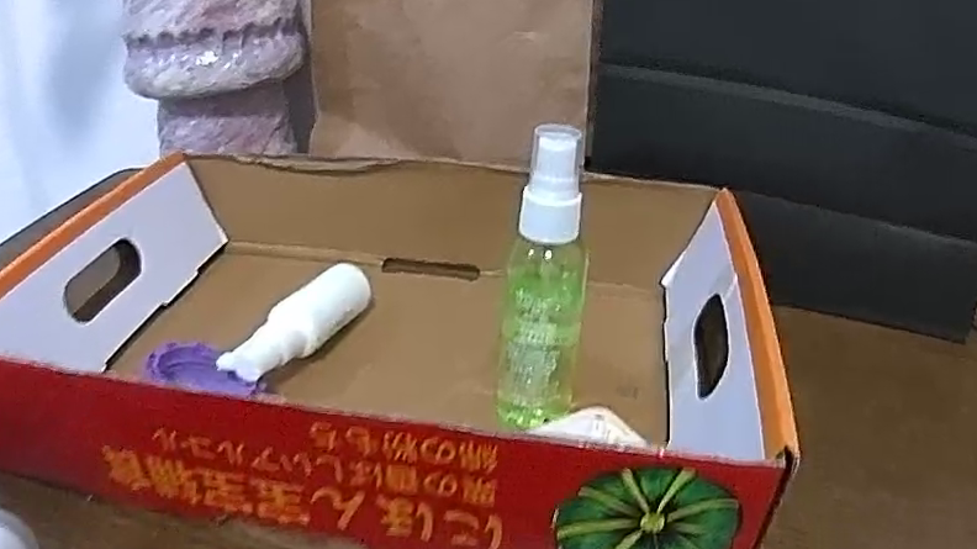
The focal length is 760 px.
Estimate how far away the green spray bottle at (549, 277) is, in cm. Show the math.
Physical span ≈ 3.0 cm
Endpoints: (506, 274), (586, 281)
Span in pixels = √((586 − 506)² + (281 − 274)²) = 80 px
Distance = focal length × physical span / span in pixels = 760 × 3.0 / 80 = 28.5 cm
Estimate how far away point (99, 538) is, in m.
0.269
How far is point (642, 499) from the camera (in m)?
0.217
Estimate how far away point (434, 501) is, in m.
0.237
